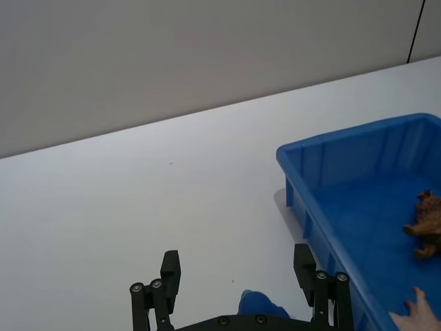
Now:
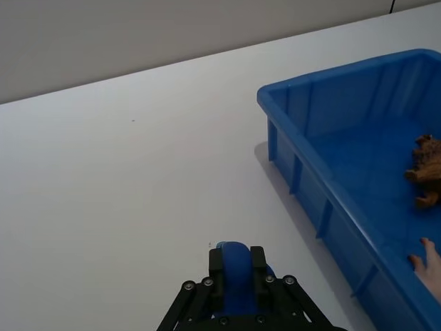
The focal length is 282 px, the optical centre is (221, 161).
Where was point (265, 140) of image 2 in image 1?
[283, 187]
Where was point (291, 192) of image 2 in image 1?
[304, 237]
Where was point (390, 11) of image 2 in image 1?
[407, 61]
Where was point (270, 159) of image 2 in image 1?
[287, 205]
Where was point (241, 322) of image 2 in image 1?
on the gripper
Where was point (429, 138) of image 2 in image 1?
[429, 195]
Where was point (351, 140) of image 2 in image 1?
[361, 190]
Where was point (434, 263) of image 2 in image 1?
[422, 310]
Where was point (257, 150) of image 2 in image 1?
[276, 196]
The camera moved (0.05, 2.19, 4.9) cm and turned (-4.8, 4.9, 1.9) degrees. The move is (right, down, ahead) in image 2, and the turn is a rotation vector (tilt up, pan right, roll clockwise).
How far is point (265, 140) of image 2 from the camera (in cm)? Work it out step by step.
Match in image 1: (283, 187)
Lens distortion: small
Without the rotation = (283, 187) rotated by (4.8, -4.9, -1.9) degrees = (258, 161)
Parallax in y = 161 − 140 = 21 px
Pixels from centre = 161 − 161 = 0 px
Depth = (focal length × move down − pixels from centre × move ahead) / parallax = (282 × 2.19 − 0 × 4.9) / 21 = (617.58 − 0) / 21 = 617.58 / 21 = 29.4 cm
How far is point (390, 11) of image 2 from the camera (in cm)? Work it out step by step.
Match in image 1: (407, 61)
Lens distortion: small
Without the rotation = (407, 61) rotated by (4.8, -4.9, -1.9) degrees = (376, 34)
Parallax in y = 34 − 11 = 23 px
Pixels from centre = 34 − 161 = -127 px
Depth = (focal length × move down − pixels from centre × move ahead) / parallax = (282 × 2.19 − (-127) × 4.9) / 23 = (617.58 − (-622.3)) / 23 = 1239.88 / 23 = 53.9 cm
